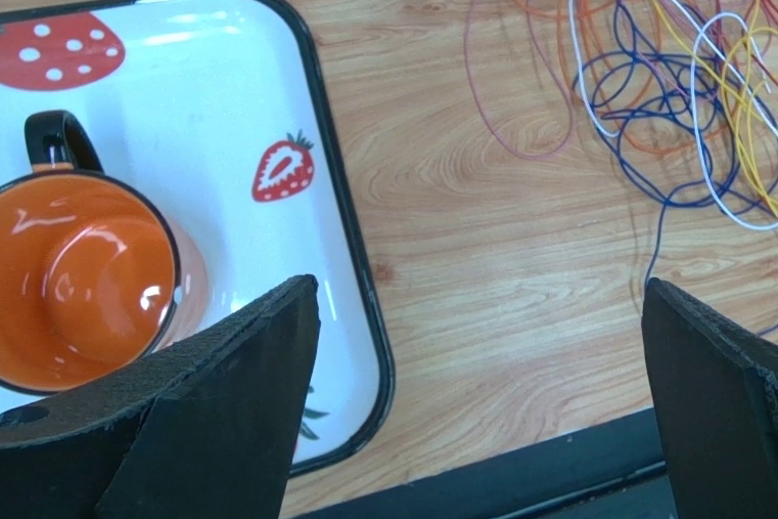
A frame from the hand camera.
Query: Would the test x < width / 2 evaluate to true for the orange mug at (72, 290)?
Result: yes
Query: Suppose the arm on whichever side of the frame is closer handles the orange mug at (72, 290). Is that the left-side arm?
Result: yes
